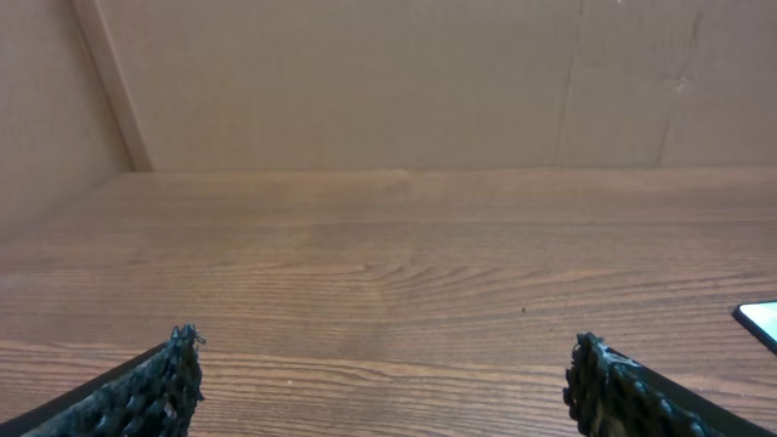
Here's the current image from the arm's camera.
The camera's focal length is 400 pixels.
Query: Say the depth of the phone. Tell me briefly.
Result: 12.2 inches or so.
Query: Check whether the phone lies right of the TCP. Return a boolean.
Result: true
